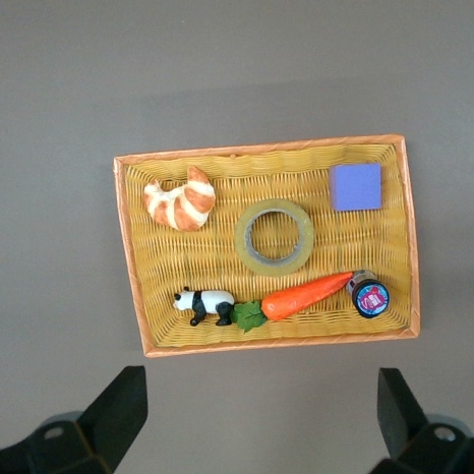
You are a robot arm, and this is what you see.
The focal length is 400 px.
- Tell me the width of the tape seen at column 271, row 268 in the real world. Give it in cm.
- 10.9 centimeters
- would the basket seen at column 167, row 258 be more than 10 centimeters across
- yes
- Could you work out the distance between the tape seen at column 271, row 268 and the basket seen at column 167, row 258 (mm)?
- 164 millimeters
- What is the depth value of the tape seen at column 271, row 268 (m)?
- 0.560 meters
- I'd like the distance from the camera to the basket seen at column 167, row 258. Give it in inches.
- 23.5 inches
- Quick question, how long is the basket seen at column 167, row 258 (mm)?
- 396 millimeters
